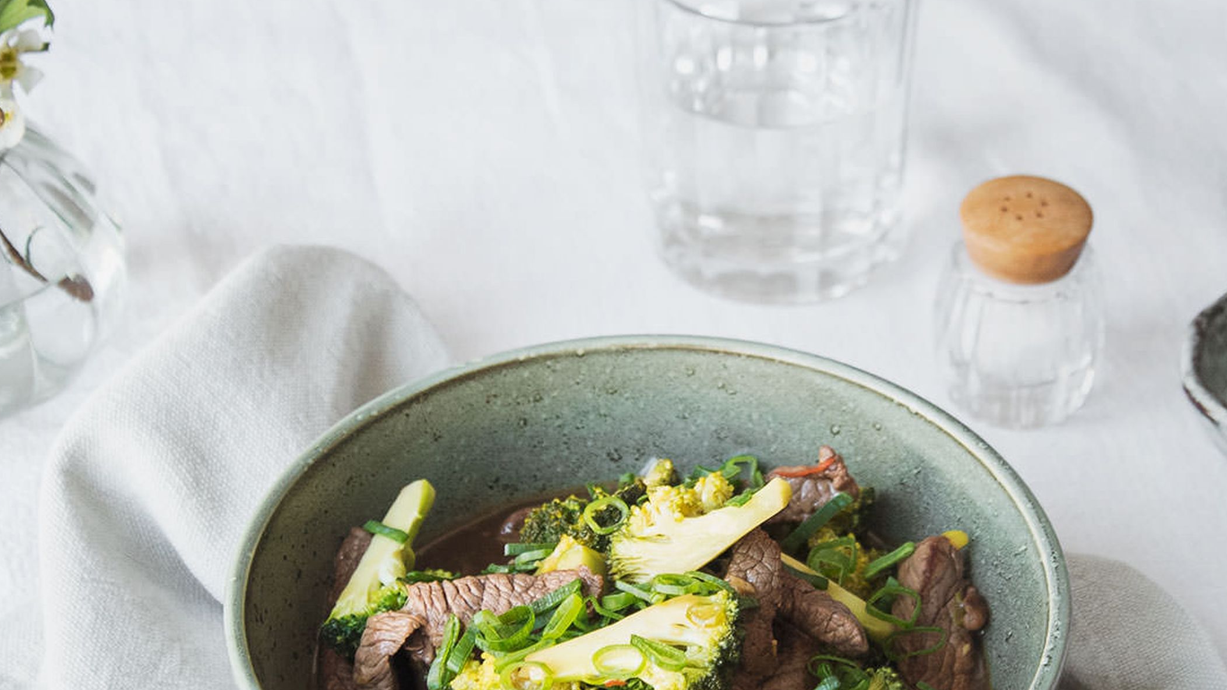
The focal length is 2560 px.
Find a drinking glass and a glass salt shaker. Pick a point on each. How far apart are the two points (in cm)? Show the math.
Drinking glass: pixel (776, 78), depth ~ 68.1 cm
Glass salt shaker: pixel (1020, 304), depth ~ 60.8 cm
Offset in the image plane ~ 8.5 cm
Depth offset = 68.1 - 60.8 = 7.3 cm
Straight-line distance = sqrt(offset in the image plane**2 + depth offset**2) = sqrt(8.5**2 + 7.3**2) = 11.2 cm
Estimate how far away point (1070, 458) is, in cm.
61.7
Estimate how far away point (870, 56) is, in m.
0.64
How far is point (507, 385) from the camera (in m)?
0.56
